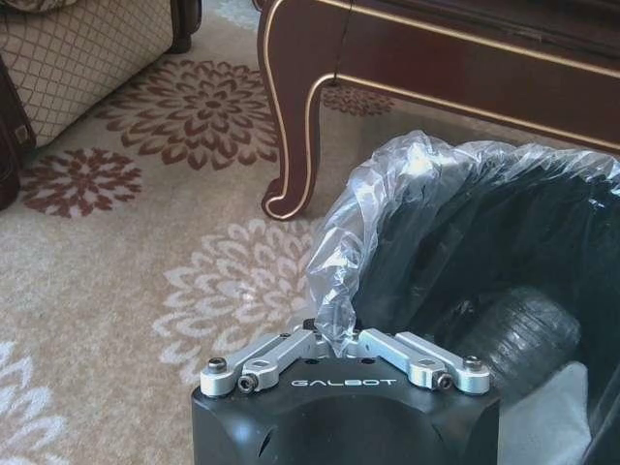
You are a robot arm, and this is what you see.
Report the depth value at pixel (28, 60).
~64.5 centimeters.

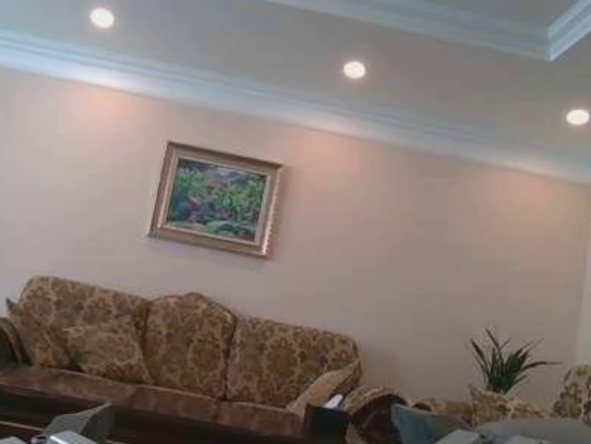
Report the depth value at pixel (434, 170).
~418.3 centimeters.

